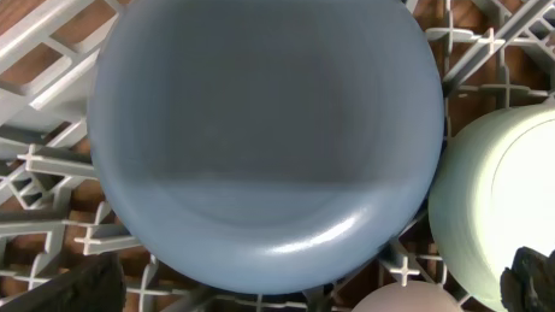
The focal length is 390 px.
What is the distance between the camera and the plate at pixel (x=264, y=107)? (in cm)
About 18.0 cm

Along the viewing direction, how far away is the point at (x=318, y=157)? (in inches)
About 7.0 in

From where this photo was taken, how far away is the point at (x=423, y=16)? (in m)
About 0.270 m

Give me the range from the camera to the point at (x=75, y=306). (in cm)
About 8.4 cm

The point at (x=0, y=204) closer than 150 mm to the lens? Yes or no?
No

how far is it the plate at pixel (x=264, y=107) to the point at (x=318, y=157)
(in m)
About 0.034 m

